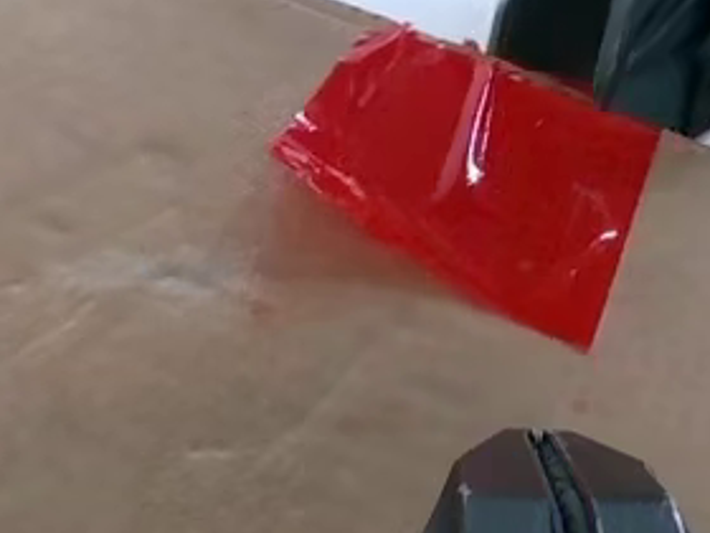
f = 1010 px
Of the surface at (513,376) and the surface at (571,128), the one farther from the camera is the surface at (571,128).
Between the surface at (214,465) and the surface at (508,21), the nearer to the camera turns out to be the surface at (214,465).
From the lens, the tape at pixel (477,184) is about 119 millimeters away.
